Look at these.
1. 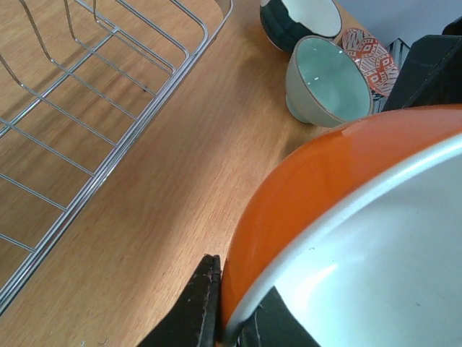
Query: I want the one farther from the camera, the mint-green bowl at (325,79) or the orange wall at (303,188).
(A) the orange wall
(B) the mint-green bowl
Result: (B) the mint-green bowl
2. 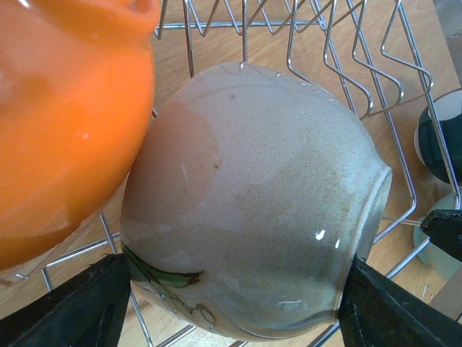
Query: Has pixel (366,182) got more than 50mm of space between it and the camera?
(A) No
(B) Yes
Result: (B) Yes
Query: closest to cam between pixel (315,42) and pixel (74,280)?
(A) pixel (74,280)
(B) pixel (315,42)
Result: (A) pixel (74,280)
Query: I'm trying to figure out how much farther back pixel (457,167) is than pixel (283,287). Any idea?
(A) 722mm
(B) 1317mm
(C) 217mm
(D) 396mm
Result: (C) 217mm
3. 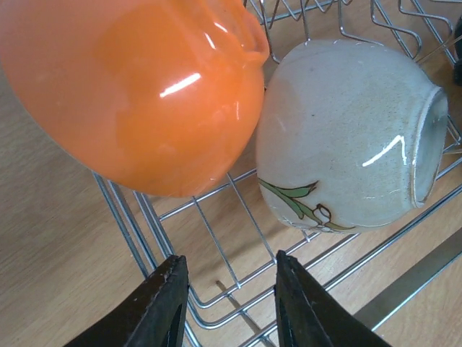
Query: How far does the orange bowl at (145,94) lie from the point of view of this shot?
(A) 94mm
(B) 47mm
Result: (A) 94mm
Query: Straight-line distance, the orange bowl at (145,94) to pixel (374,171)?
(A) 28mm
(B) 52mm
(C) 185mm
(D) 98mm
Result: (D) 98mm
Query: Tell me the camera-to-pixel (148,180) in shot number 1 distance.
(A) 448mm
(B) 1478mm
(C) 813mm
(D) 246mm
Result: (D) 246mm
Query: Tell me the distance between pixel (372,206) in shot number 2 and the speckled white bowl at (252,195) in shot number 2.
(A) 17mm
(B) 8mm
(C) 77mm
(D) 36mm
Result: (D) 36mm
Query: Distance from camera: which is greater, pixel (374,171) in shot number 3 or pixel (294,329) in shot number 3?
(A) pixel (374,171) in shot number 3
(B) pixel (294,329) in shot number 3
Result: (A) pixel (374,171) in shot number 3
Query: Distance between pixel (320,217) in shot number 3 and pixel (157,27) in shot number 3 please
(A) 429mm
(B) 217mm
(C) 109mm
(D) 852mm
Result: (C) 109mm
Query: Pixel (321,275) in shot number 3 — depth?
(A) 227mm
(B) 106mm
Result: (A) 227mm
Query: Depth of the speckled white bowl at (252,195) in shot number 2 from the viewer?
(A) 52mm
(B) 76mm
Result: (B) 76mm
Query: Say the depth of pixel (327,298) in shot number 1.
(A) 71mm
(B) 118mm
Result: (B) 118mm
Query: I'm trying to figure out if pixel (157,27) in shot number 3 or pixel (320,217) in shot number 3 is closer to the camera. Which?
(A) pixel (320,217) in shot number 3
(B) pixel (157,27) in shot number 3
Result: (B) pixel (157,27) in shot number 3
